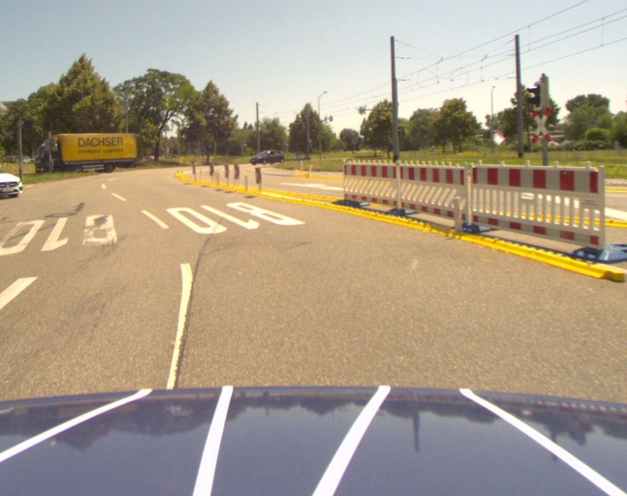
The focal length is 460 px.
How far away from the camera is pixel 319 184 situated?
17.1 metres

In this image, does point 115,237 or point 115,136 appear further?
point 115,136

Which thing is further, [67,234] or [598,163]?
[598,163]

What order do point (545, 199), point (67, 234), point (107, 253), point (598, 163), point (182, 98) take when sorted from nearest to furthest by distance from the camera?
1. point (545, 199)
2. point (107, 253)
3. point (67, 234)
4. point (598, 163)
5. point (182, 98)

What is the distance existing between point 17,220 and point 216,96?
51.8m

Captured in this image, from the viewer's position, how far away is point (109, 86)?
44.4 metres

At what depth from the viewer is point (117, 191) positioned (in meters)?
17.4

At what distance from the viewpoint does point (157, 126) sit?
2376 inches

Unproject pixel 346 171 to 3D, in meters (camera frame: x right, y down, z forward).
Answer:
(1.31, -3.53, 21.77)

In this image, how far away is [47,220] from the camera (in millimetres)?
10872

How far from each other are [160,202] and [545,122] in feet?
233

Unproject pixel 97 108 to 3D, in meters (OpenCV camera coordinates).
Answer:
(-20.77, -12.86, 39.86)

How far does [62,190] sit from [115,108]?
1053 inches

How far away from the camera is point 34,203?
14.8m

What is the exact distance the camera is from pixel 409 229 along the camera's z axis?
336 inches

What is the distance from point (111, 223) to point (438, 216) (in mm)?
7046

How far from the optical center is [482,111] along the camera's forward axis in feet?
241

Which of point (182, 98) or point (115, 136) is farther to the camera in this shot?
point (182, 98)

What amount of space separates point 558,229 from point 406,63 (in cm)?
2575

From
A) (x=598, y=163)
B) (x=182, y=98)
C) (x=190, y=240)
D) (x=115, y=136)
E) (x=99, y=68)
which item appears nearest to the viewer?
(x=190, y=240)

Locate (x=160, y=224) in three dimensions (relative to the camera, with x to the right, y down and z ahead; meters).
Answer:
(-3.48, -0.48, 10.04)

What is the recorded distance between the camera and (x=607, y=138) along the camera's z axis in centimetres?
8006

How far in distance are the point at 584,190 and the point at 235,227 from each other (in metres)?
5.94
